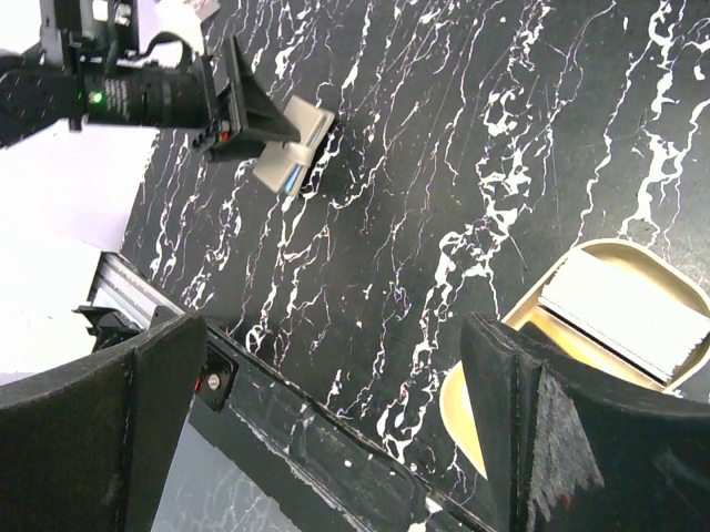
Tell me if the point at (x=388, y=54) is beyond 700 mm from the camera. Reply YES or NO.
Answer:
NO.
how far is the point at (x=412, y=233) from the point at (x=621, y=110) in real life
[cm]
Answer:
19.5
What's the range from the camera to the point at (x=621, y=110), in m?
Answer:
0.330
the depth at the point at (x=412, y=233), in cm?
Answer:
42.2
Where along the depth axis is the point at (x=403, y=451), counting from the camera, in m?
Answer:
0.400
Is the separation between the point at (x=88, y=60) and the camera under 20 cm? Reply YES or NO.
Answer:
NO.
